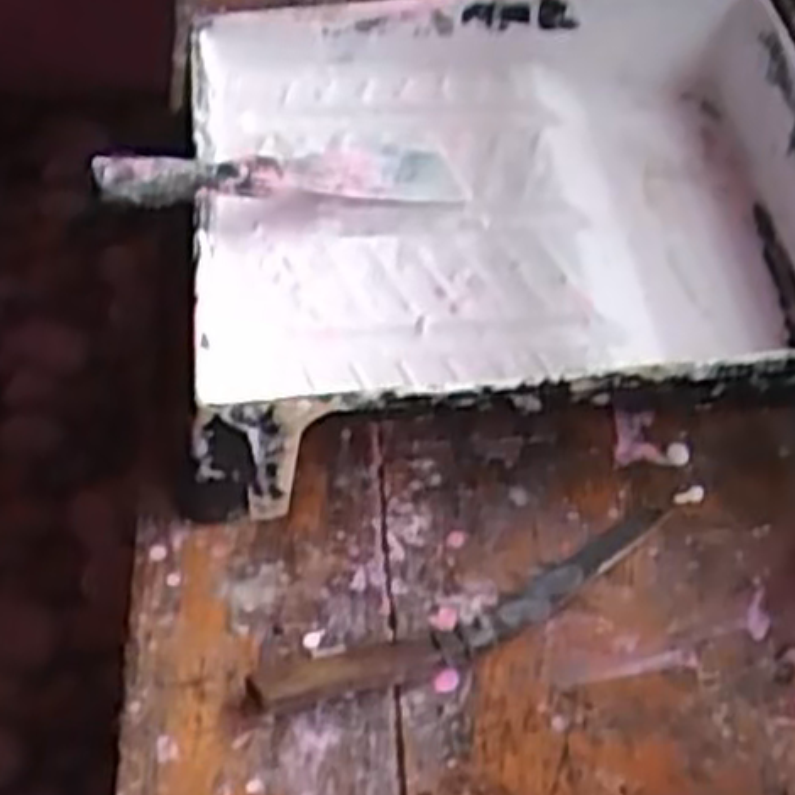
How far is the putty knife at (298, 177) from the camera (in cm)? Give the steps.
Opposite edges: (93, 182), (454, 177)
Real span across the line of sight: about 19.0 cm
Span in pixels = sqrt((454 - 93)^2 + (182 - 177)^2) = 361 px
Focal length: about 1240 px
Depth = focal length * real span / span in pixels = 1240 * 19.0 / 361 = 65.3 cm
